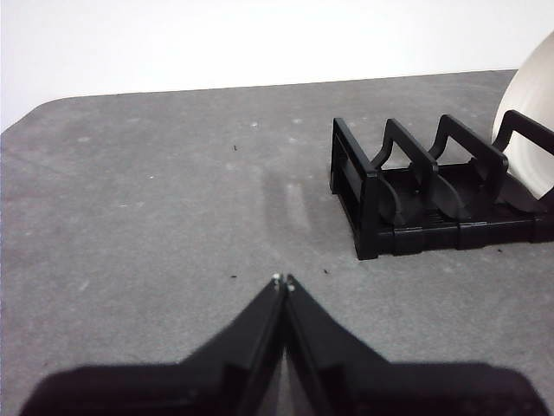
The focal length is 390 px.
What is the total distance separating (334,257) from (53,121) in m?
0.541

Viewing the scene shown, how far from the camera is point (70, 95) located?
2.474ft

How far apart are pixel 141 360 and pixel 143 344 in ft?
0.039

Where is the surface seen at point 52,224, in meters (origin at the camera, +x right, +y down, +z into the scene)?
(-0.224, 0.015, 0.382)

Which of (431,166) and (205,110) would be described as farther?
(205,110)

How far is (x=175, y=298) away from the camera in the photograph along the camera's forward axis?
29.4cm

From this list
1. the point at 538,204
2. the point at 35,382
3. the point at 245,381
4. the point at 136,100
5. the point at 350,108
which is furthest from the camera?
the point at 136,100

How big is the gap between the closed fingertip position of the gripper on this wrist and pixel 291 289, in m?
0.016

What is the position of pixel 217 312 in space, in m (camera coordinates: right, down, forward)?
(-0.047, 0.074, 0.282)

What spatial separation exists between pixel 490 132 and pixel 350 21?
351mm

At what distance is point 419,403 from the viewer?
0.170 feet

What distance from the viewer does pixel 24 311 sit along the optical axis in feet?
0.945

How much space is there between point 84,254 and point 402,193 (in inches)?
11.61

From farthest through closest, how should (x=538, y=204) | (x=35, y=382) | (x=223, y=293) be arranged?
(x=538, y=204) > (x=223, y=293) > (x=35, y=382)

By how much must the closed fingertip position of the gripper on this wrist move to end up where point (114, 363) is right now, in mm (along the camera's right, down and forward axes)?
(-106, 71, 116)

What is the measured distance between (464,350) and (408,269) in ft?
0.258

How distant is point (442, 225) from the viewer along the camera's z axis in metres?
0.324

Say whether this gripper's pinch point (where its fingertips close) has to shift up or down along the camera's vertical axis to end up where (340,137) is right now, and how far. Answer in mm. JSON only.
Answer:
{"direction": "up", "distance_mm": 93}

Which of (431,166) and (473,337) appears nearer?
(473,337)

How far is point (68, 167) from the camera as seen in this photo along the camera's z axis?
0.488 m

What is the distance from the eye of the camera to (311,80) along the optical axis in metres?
0.787

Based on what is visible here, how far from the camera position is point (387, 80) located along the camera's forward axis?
77.3cm

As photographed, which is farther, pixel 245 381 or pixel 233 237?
pixel 233 237

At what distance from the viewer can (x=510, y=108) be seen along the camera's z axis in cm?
41.7

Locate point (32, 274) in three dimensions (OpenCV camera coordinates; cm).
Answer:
(-20.5, 5.4, 32.2)

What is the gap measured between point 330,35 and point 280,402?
68.6cm

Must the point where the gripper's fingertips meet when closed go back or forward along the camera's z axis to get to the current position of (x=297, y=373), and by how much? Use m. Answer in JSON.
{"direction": "back", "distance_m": 0.035}
